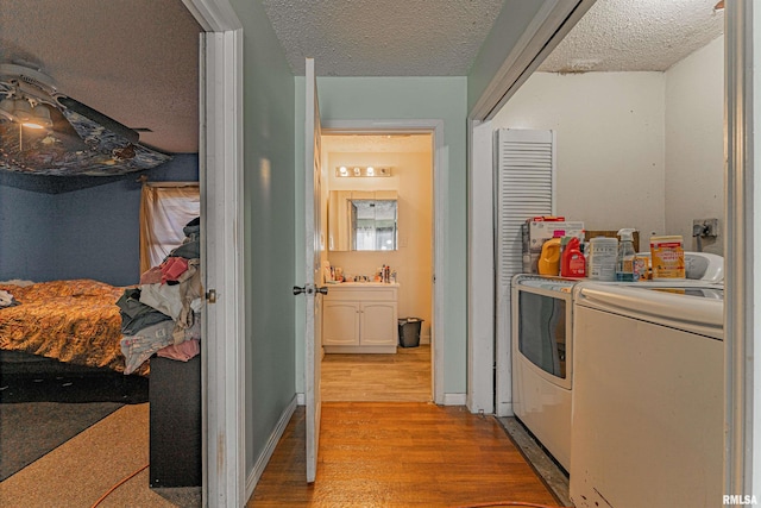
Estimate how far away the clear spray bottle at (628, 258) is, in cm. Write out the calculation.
Edge pixels: (627, 228), (627, 281)
Actual size ≈ 27.4 cm
Size in pixels = 281 - 228 = 53 px
Focal length ≈ 390 px
Depth = focal length · actual size / size in pixels = 390 · 27.4 / 53 = 201.6 cm
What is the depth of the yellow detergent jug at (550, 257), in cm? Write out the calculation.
Edge pixels: (551, 238), (548, 276)
Actual size ≈ 23.6 cm
Size in pixels = √((551 - 548)² + (276 - 238)²) = 38 px
Depth = focal length · actual size / size in pixels = 390 · 23.6 / 38 = 242.2 cm
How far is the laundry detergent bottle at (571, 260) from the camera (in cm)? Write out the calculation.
Edge pixels: (573, 236), (573, 279)
Actual size ≈ 24.5 cm
Size in pixels = 279 - 236 = 43 px
Depth = focal length · actual size / size in pixels = 390 · 24.5 / 43 = 222.2 cm
